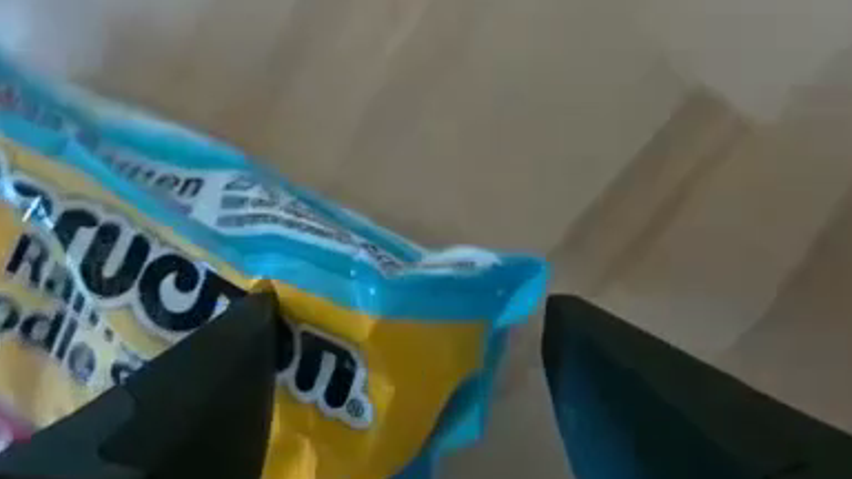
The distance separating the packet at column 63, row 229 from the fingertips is 5.6 centimetres.
